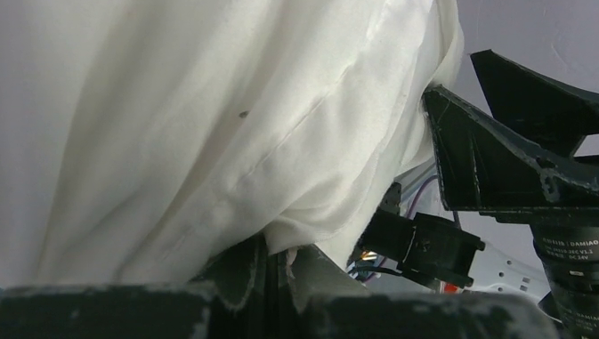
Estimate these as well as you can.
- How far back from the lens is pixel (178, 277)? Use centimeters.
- It's roughly 10.4 centimeters from the lens.
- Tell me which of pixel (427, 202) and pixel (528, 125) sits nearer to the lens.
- Pixel (528, 125) is closer.
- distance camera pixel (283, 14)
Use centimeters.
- 11.3 centimeters or so.
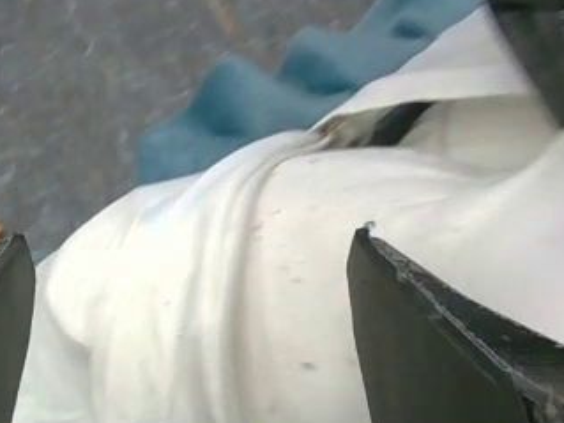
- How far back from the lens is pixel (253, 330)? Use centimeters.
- It's roughly 17.7 centimeters from the lens.
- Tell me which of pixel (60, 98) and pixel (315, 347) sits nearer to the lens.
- Pixel (315, 347) is closer.
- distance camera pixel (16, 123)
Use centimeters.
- 41.3 centimeters or so.
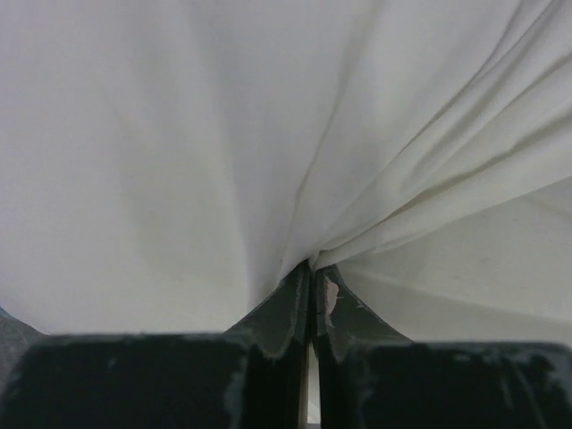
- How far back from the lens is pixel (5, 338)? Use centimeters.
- It's roughly 41.6 centimeters from the lens.
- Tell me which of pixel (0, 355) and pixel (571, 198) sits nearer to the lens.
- Pixel (571, 198) is closer.
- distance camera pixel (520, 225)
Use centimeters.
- 13.6 centimeters or so.
